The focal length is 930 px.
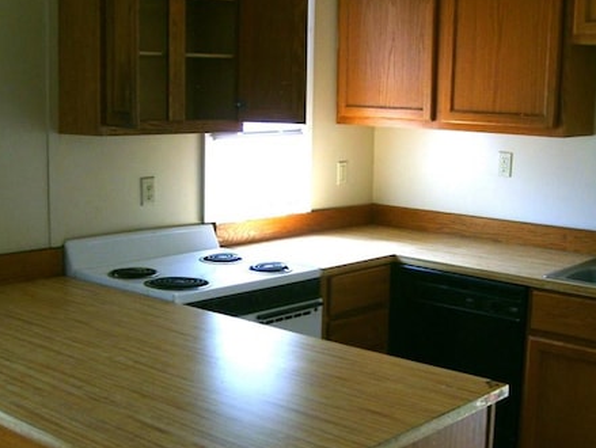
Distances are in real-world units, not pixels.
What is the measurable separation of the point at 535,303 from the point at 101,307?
1586 mm

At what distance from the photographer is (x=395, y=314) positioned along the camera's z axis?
386 centimetres

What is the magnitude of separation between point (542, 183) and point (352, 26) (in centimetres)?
110

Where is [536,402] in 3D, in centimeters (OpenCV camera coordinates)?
(89, 67, 345)

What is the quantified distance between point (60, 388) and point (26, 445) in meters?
0.54

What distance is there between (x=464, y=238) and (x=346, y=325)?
89cm

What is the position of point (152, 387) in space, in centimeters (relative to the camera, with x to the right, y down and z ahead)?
(-33, 37, 208)

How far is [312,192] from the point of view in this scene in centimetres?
429

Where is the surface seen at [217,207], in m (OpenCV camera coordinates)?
(-0.34, -0.07, 3.87)

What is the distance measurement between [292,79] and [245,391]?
1637mm

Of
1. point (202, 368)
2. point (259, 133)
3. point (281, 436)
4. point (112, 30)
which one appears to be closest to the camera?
point (281, 436)

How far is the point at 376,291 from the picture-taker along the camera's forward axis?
377 centimetres

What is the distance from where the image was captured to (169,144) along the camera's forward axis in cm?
363

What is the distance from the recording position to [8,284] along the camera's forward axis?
313cm

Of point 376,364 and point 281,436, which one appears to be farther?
point 376,364

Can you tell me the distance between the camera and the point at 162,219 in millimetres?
3646

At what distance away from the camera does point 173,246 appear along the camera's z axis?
3.62 meters

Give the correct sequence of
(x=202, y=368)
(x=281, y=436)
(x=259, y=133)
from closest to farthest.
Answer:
1. (x=281, y=436)
2. (x=202, y=368)
3. (x=259, y=133)

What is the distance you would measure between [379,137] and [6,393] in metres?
2.88

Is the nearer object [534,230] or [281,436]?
[281,436]

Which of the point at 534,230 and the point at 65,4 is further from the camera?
the point at 534,230

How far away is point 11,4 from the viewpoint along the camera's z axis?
3.07 metres

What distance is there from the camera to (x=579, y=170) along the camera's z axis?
3901 mm
